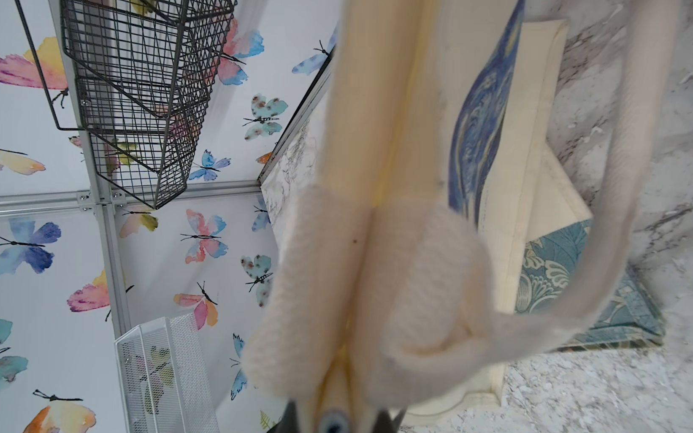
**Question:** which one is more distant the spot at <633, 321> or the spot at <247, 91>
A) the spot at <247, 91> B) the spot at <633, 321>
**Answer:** A

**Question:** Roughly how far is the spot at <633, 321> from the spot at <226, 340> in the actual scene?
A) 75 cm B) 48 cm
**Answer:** A

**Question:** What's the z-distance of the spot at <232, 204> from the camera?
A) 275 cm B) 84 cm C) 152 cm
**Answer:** B

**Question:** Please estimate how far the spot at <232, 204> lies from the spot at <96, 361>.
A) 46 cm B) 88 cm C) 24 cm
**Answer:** A

